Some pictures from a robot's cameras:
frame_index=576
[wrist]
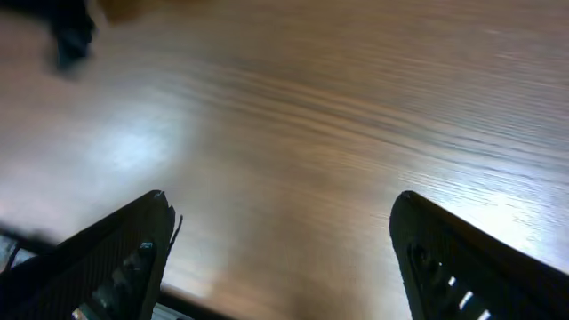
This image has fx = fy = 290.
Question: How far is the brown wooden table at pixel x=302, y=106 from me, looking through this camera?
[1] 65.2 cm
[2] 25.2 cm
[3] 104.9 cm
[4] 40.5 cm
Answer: 2

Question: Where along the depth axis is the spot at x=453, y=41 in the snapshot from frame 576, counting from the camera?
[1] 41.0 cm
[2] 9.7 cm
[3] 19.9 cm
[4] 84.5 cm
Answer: 3

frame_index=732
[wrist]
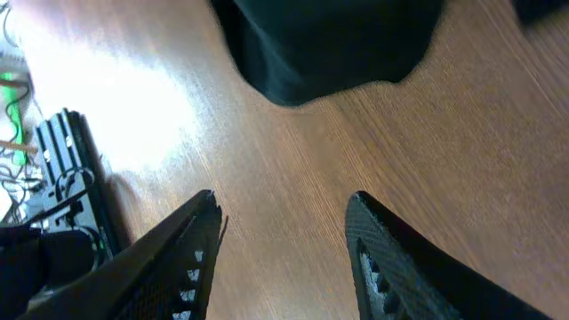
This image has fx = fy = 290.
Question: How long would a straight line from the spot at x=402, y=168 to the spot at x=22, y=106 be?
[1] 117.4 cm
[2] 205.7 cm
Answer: 2

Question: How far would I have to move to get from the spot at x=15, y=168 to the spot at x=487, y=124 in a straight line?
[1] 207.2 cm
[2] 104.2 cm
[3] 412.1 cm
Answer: 1

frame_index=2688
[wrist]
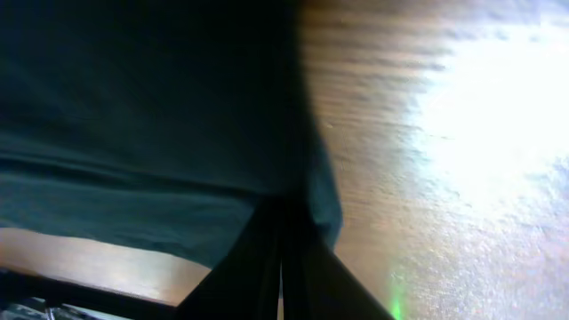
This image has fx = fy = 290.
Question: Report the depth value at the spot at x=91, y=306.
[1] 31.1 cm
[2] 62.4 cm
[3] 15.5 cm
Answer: 1

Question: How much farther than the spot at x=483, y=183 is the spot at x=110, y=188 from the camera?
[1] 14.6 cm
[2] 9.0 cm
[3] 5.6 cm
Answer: 3

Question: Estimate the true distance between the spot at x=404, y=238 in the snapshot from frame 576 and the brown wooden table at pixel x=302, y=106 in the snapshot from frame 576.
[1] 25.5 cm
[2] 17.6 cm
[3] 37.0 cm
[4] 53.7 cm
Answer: 2

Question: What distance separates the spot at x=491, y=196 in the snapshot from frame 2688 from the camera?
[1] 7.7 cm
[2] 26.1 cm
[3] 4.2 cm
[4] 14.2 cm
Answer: 1

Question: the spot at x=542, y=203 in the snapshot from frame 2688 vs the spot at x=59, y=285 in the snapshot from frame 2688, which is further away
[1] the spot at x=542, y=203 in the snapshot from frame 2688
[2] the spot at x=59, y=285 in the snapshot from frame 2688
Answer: 2

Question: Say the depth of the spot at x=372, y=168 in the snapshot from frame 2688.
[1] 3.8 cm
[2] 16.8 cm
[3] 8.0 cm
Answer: 3

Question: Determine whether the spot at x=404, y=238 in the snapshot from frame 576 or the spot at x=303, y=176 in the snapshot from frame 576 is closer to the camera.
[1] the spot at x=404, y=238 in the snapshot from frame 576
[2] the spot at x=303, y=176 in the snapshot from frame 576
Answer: 1

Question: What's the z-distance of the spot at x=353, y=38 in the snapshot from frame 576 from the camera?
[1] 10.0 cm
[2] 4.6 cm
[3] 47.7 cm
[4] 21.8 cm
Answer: 4

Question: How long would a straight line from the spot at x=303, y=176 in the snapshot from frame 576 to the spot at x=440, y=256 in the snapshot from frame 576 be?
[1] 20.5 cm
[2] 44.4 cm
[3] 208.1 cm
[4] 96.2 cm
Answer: 1

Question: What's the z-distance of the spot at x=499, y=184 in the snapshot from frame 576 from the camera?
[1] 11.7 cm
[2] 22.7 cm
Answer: 2

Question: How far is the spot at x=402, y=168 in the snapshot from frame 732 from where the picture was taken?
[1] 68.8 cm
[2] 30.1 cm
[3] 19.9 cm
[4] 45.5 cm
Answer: 2

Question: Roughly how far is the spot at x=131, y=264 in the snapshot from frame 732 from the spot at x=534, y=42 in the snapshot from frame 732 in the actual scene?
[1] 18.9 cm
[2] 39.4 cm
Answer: 2

